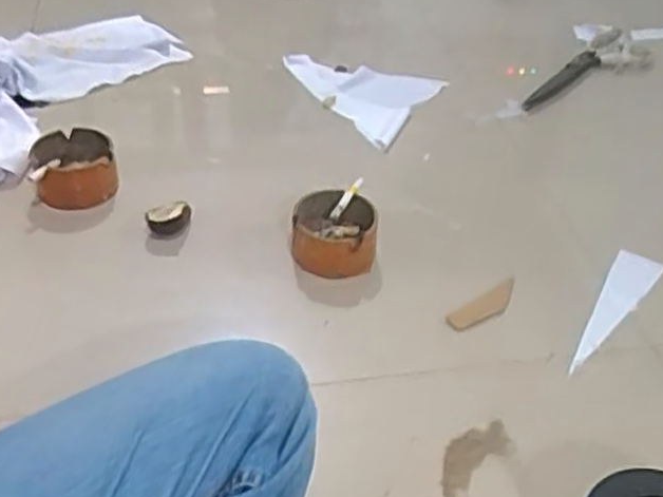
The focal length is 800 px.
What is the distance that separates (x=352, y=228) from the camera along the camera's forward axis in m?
0.822

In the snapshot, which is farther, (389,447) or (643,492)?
(389,447)

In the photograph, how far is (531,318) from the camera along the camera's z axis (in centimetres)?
75.1

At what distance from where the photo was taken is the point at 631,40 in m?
1.238

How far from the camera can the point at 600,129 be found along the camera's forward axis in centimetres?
107.4

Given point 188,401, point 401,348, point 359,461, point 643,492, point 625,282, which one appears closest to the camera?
point 188,401

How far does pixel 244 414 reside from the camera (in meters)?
0.497

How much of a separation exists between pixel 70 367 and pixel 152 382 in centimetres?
21.5

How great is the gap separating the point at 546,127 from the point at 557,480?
589 mm

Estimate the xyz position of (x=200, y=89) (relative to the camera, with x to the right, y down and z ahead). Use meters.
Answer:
(-0.311, -0.377, 1.899)

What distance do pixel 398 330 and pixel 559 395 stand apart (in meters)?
0.149

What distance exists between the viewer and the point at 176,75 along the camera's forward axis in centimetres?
194.1

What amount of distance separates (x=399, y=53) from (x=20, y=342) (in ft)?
2.994

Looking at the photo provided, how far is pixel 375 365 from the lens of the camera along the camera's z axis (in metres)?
0.693

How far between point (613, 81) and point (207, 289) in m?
0.714

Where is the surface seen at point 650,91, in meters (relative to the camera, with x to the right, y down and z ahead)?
(0.464, -0.229, 1.163)

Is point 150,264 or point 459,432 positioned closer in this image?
point 459,432

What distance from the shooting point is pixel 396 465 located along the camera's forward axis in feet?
2.012

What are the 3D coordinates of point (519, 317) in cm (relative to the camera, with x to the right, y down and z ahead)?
(17.6, 6.4, 74.9)

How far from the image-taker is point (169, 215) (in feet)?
2.675

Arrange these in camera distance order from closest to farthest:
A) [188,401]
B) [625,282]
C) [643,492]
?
[188,401] → [643,492] → [625,282]

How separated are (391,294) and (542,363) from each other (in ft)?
0.512

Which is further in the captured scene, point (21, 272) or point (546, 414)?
point (21, 272)
